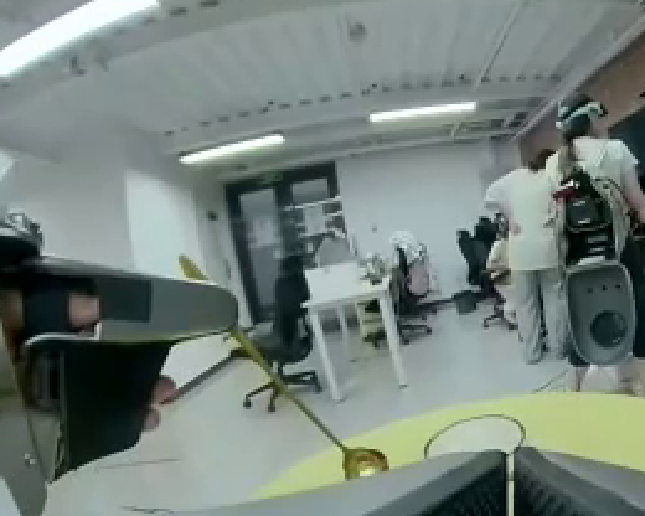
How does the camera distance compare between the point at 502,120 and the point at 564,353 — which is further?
the point at 502,120

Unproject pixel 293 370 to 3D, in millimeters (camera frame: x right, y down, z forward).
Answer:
(-367, 1273, 4491)

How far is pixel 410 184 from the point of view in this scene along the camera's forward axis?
593.4cm

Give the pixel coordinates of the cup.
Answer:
(477,422)

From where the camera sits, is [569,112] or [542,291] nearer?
[569,112]

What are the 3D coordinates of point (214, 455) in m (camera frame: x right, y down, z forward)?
(-0.895, 1.429, 2.867)

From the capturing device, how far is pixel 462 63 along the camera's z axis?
4.16 m

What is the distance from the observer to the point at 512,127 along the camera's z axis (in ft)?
17.73

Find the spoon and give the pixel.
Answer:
[281,373]

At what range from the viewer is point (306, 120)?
5.14 m

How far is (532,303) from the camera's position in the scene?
2.51m

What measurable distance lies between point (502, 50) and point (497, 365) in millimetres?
3649

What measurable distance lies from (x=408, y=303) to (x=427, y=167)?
2413 millimetres

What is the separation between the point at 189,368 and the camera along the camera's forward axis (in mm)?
5237

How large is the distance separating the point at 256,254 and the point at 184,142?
6.834 feet

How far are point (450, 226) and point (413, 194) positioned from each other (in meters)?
0.79

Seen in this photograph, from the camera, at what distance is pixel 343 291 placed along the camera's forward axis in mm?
3205

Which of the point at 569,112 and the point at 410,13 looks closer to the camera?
the point at 569,112

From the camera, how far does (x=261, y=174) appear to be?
660.4 cm
